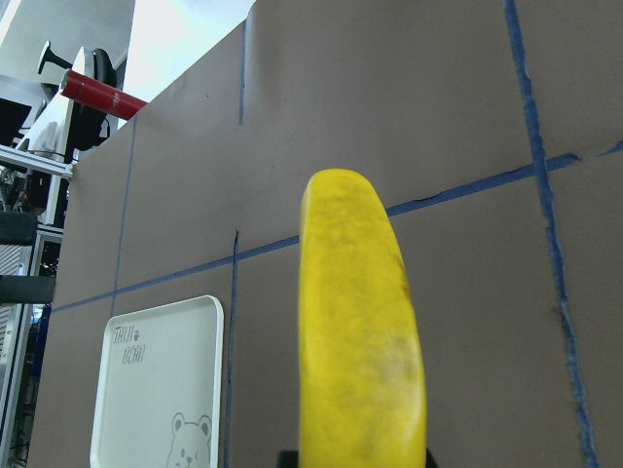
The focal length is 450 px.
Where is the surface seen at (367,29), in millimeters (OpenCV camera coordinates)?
(64, -235, 523)

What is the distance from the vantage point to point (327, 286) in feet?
0.397

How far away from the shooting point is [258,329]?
0.550 metres

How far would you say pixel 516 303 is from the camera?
34.1 centimetres

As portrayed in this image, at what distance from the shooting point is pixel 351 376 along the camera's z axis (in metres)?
0.106

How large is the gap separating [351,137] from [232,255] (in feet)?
0.786

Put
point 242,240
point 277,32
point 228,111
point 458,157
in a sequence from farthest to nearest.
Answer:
point 228,111
point 277,32
point 242,240
point 458,157

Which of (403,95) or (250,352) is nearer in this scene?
(403,95)

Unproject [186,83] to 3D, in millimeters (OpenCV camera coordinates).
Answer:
(-238, -281, 848)

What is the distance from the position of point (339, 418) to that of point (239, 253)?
52.1cm

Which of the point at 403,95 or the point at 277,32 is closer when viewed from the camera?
the point at 403,95

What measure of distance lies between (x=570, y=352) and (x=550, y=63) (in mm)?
224

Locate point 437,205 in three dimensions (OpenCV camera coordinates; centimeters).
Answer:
(11.3, -2.5, 40.8)

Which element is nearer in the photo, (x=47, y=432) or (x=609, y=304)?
(x=609, y=304)

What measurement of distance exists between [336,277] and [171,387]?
616mm

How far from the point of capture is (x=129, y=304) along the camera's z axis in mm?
825

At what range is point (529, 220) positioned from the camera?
1.139ft

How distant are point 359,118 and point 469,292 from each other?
233 millimetres

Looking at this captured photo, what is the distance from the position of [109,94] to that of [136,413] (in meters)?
0.774

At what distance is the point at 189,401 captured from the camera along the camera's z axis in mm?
620

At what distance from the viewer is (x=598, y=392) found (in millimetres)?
293

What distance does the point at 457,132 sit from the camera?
1.343 ft

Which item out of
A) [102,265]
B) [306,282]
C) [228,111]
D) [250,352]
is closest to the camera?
[306,282]
